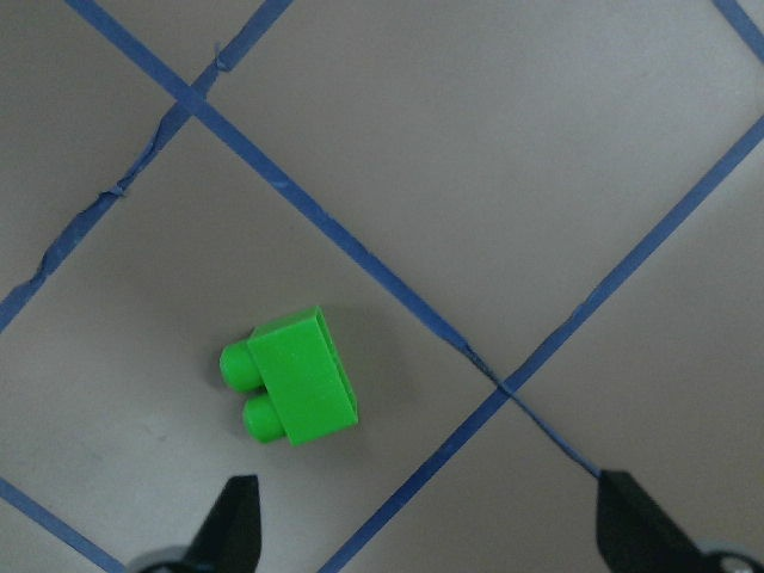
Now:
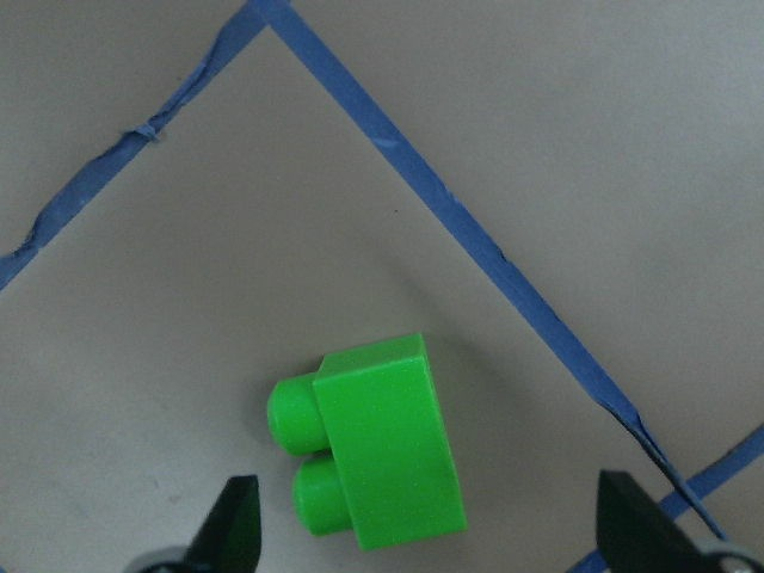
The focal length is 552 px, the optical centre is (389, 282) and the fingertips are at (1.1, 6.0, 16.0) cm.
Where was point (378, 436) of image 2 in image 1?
[295, 372]
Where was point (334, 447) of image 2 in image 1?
[267, 383]
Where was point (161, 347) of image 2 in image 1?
[141, 335]
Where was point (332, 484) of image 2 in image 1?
[269, 408]
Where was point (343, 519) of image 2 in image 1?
[279, 430]
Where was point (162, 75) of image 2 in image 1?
[124, 152]
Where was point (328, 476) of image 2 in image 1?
[266, 404]
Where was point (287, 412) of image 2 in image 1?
[233, 366]
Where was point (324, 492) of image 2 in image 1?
[264, 414]
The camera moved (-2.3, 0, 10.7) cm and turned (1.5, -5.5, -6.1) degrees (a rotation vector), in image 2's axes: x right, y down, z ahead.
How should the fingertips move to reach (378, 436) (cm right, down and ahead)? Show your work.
Match in image 1: (295, 372)
Lens distortion: small
With the camera's turn undone = (295, 372) rotated by (-1.5, 5.5, 6.1) degrees = (339, 378)
Disparity in y = 378 − 436 = -58 px
Pixels from centre = 378 − 282 = 96 px
Depth = (focal length × move down − pixels from centre × move ahead) / disparity = (552 × 0 − 96 × 10.7) / (-58) = (0 − 1027.2) / (-58) = -1027.2 / (-58) = 17.7 cm
Right of the camera = (x − centre x) × depth / focal length = (378 − 389) × 17.7 / 552 = -0.4 cm
Down from the camera = (y − centre y) × depth / focal length = (436 − 282) × 17.7 / 552 = 4.9 cm
From the fingertips = (right, down, depth) − fingertips = (-0.4, 4.9, 17.7) − (1.1, 6.0, 16.0) = (-1.5, -1.1, 1.7) cm
Between the fingers? no
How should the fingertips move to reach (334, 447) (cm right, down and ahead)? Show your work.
Match in image 1: (267, 383)
Lens distortion: small
With the camera's turn undone = (267, 383) rotated by (-1.5, 5.5, 6.1) degrees = (310, 386)
Disparity in y = 386 − 447 = -61 px
Pixels from centre = 386 − 282 = 104 px
Depth = (focal length × move down − pixels from centre × move ahead) / disparity = (552 × 0 − 104 × 10.7) / (-61) = (0 − 1112.8) / (-61) = -1112.8 / (-61) = 18.2 cm
Right of the camera = (x − centre x) × depth / focal length = (334 − 389) × 18.2 / 552 = -1.8 cm
Down from the camera = (y − centre y) × depth / focal length = (447 − 282) × 18.2 / 552 = 5.4 cm
From the fingertips = (right, down, depth) − fingertips = (-1.8, 5.4, 18.2) − (1.1, 6.0, 16.0) = (-2.9, -0.6, 2.2) cm
Between the fingers? no
